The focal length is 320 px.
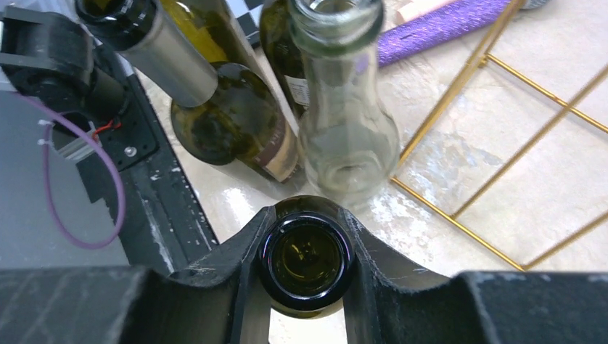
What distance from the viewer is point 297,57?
208mm

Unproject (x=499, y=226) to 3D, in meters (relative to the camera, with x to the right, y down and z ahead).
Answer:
(0.218, 0.061, 0.343)

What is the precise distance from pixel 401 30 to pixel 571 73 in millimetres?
209

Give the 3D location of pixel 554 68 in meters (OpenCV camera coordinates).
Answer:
(0.303, -0.125, 0.372)

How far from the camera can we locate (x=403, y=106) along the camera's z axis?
15.43 inches

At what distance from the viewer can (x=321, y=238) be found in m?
0.10

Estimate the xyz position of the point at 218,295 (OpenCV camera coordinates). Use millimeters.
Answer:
(-17, 25, 63)

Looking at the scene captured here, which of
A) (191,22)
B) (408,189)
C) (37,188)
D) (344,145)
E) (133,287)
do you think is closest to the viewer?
(133,287)

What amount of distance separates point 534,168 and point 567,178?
35 mm

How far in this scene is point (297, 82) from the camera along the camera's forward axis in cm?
22.8

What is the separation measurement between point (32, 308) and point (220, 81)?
0.17m

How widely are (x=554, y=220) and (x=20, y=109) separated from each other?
72.3cm

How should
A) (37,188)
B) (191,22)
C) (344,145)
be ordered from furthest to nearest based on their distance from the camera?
(37,188) > (191,22) > (344,145)

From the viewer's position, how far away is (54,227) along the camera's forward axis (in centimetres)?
42.0

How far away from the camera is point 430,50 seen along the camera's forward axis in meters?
0.40

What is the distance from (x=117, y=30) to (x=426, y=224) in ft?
1.10

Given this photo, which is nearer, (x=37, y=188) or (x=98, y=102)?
(x=98, y=102)

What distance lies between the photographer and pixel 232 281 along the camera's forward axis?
0.241ft

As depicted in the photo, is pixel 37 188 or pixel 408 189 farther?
pixel 37 188

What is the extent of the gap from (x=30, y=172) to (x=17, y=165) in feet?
0.08

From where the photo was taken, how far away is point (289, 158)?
0.28 metres

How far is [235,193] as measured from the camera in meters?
0.40

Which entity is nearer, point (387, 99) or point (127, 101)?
point (387, 99)
